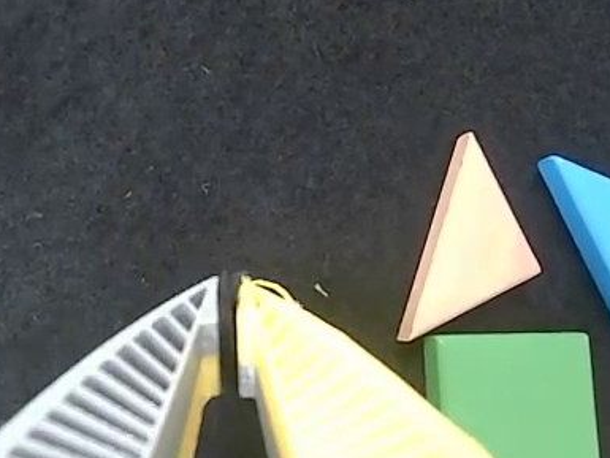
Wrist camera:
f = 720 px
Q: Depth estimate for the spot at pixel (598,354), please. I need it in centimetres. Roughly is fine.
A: 17 cm
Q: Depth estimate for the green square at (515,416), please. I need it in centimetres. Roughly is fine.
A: 15 cm
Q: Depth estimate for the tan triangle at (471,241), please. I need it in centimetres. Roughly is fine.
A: 16 cm
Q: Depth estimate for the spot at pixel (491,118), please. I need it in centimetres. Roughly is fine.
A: 17 cm
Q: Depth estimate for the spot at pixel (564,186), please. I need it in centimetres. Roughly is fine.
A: 17 cm
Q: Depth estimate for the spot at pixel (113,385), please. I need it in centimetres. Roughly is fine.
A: 10 cm
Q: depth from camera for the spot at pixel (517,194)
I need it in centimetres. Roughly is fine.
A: 17 cm
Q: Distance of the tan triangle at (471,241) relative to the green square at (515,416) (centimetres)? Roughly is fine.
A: 4 cm
